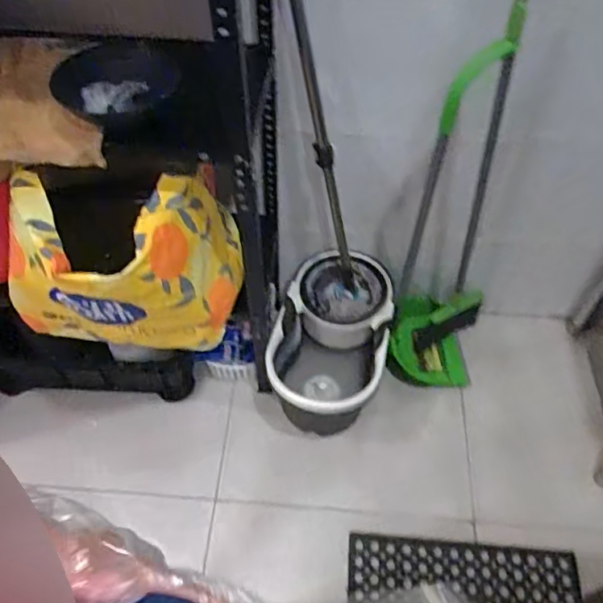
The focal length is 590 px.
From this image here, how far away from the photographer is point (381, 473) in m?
1.411

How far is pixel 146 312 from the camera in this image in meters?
1.001

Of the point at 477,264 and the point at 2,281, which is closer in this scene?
the point at 2,281

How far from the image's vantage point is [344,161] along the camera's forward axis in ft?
4.322

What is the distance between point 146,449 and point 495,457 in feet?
2.763

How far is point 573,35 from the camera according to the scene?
3.673ft

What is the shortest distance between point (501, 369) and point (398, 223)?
0.480 metres

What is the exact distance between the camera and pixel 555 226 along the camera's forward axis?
58.25 inches

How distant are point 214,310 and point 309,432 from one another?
54.7cm

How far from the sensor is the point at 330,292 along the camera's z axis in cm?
143.0

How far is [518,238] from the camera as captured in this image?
1522mm

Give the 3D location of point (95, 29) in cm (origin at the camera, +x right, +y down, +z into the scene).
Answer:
(-34.3, -45.4, 98.5)

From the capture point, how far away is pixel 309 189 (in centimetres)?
141.0

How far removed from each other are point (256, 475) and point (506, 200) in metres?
0.901

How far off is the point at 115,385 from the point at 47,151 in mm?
786

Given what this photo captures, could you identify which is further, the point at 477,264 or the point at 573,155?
the point at 477,264

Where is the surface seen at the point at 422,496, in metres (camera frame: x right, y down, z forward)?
(0.280, 0.454, 1.372)

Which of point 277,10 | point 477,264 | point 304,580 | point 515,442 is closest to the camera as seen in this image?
point 277,10

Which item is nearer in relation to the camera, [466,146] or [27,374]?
[466,146]

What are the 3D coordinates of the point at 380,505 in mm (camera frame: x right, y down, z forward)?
(182, 472, 1371)

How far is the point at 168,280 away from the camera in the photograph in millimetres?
950

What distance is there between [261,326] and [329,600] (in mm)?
640

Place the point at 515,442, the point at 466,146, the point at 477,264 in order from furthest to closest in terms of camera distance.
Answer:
the point at 477,264 → the point at 515,442 → the point at 466,146
